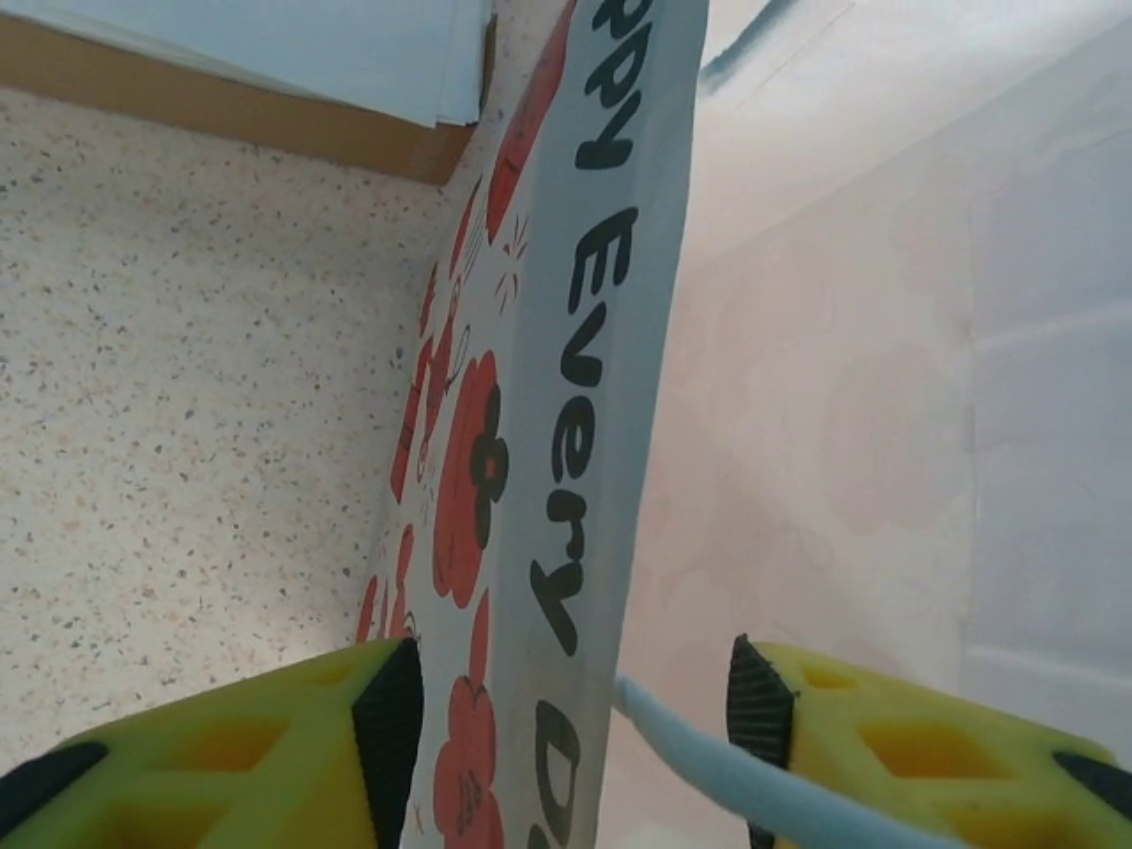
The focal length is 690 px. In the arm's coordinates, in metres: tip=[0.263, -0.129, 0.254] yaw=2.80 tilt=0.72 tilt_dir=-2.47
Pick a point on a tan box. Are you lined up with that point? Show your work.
Tan box: at (48, 62)
Spot straight below the gripper: (575, 676)
Offset right in the picture ≈ -0.125 m
Offset up in the picture ≈ 0.193 m
Picture right, in the arm's axes = (cos(yaw), sin(yaw)) = (cos(2.80), sin(2.80)) = (-0.942, 0.335)
Picture up, in the arm's axes = (-sin(yaw), cos(yaw)) = (-0.335, -0.942)
Move = offset right × picture right + offset up × picture up = -0.125 × (-0.942, 0.335) + 0.193 × (-0.335, -0.942) = (0.053, -0.224) m
New position = tip + move = (0.263, -0.129) + (0.053, -0.224) = (0.316, -0.353) m
Length of the move = √(0.053² + (-0.224)²) = 0.230 m
Lined up (within 0.02 m)? 0.230 ≥ 0.02, so no
